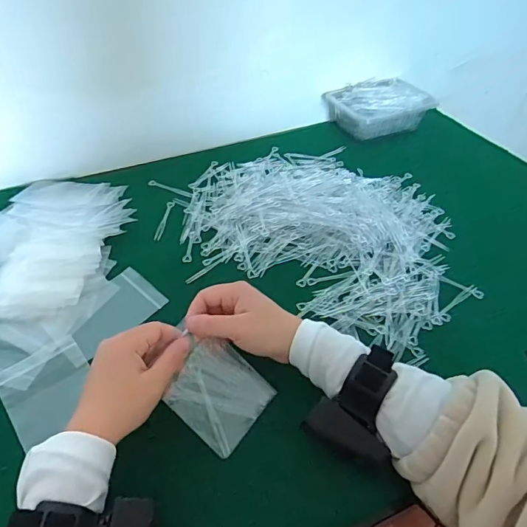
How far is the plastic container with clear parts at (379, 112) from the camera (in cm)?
79.3
